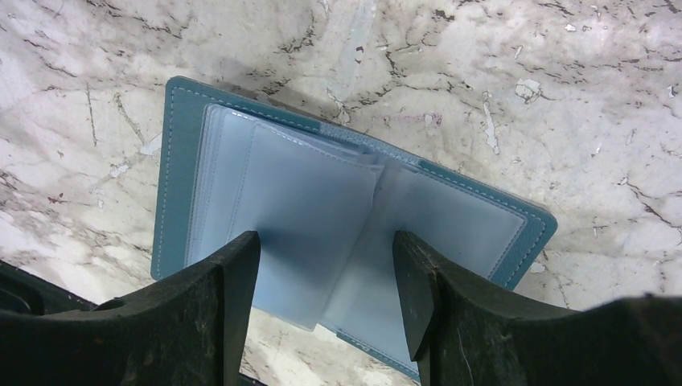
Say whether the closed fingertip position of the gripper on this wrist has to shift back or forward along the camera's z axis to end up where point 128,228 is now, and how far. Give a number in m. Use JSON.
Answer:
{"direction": "forward", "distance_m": 0.050}

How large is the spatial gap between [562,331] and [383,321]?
0.134 meters

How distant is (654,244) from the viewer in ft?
0.426

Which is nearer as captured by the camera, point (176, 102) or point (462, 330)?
point (462, 330)

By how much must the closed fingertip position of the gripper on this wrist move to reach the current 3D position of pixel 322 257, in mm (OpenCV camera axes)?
(-3, 9, 4)

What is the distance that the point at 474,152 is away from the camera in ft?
0.438

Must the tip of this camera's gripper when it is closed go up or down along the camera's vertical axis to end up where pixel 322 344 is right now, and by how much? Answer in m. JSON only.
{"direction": "down", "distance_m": 0.066}

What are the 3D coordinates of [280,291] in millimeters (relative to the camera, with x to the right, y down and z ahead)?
(-30, 45, 164)

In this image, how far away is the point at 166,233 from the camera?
6.41 inches

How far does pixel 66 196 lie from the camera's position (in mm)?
202

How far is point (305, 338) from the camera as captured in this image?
19.8 centimetres

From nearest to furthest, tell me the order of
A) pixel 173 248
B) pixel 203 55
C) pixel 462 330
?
pixel 462 330, pixel 203 55, pixel 173 248

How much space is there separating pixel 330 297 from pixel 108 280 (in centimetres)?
15.4

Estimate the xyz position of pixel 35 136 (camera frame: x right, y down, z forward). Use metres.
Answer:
(-0.169, -0.032, 0.189)

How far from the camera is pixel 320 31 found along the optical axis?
130 mm

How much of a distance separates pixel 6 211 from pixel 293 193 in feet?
0.700

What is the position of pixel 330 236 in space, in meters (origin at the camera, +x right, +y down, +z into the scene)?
(-0.005, 0.018, 0.148)

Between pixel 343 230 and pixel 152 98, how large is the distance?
0.353 feet

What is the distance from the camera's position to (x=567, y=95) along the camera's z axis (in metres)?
0.118

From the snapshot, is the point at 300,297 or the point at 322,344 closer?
the point at 300,297

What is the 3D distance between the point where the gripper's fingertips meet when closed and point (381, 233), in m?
0.023

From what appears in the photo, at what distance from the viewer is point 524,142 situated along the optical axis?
0.128 meters

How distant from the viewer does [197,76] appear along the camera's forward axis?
5.92 inches

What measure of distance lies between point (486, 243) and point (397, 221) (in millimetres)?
37

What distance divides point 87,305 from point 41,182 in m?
0.093

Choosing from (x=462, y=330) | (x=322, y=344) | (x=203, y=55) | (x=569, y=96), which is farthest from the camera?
(x=322, y=344)

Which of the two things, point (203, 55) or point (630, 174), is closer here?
point (630, 174)
